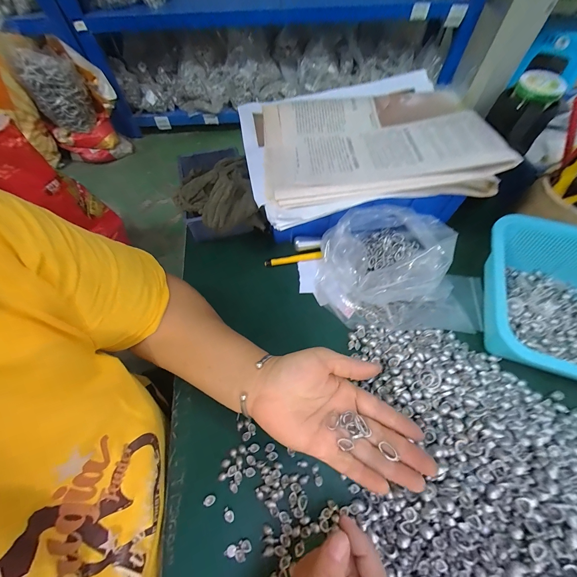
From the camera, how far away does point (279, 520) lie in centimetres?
25.6

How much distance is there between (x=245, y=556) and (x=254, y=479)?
0.188 feet

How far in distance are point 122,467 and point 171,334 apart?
0.369 ft

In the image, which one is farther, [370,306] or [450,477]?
[370,306]

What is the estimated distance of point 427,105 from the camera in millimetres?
393

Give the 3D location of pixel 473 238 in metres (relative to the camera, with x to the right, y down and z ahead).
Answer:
(0.320, -0.086, 0.472)

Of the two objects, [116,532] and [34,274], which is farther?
[116,532]

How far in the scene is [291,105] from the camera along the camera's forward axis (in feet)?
1.349

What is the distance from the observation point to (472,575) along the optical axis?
217 millimetres

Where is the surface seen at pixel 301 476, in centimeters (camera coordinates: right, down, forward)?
(1.3, 18.8, 27.4)

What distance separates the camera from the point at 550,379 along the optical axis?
32.0 cm

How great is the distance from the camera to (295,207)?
0.321 metres

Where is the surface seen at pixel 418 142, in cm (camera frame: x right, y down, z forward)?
(16.3, -18.3, 34.4)

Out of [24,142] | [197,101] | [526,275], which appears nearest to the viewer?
[526,275]

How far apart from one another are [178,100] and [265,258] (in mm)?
2374

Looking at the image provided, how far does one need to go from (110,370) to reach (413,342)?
1.025 ft

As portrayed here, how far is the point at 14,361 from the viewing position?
14.6 cm

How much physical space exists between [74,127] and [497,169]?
267.7 centimetres

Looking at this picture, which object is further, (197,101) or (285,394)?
(197,101)

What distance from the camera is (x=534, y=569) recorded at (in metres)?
0.209

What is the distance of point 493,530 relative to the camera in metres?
0.225

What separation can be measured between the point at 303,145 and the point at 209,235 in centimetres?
18.1

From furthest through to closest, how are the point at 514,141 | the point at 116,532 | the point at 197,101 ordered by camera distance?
the point at 197,101, the point at 514,141, the point at 116,532
